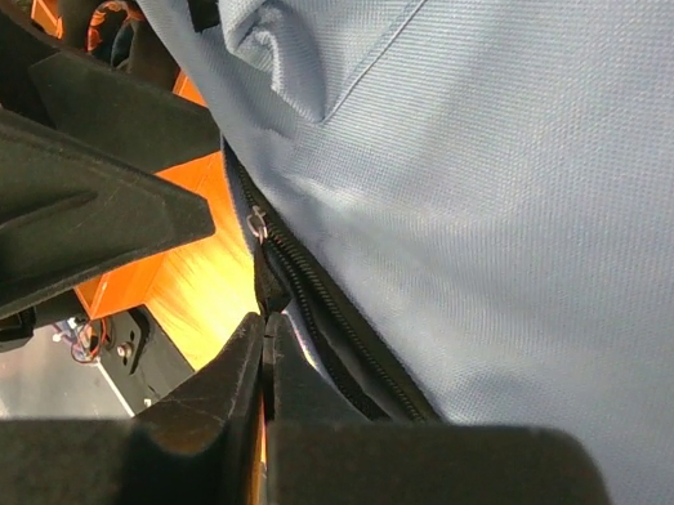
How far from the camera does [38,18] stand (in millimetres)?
377

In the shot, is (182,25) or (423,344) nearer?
(423,344)

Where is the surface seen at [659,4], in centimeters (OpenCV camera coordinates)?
(6.1, -4.7, 11.1)

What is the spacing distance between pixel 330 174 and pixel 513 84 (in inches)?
2.32

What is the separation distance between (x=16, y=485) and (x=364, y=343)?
0.462 ft

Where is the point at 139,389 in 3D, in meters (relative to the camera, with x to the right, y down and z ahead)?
(-0.182, 0.127, 0.495)

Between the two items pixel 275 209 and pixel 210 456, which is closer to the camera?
pixel 210 456

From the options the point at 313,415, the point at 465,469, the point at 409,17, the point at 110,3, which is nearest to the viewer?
the point at 465,469

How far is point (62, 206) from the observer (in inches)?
5.89

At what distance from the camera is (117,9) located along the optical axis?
291mm

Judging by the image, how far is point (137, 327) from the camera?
0.461 m

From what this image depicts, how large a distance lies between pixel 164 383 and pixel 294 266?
1.114 feet

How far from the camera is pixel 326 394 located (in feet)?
0.293

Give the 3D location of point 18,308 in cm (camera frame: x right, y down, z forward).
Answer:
(-9.4, 1.7, 15.5)

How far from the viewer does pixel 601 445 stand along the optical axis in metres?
0.134

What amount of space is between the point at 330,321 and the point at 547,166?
73 mm

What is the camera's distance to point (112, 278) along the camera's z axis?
1.312 feet

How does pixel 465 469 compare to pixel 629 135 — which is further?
pixel 629 135

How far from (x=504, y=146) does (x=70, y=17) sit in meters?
0.279

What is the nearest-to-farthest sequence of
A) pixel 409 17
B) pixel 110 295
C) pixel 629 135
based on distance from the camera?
pixel 629 135, pixel 409 17, pixel 110 295

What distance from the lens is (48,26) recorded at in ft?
1.240

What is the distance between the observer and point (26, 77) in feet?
0.633

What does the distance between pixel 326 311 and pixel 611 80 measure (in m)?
0.094
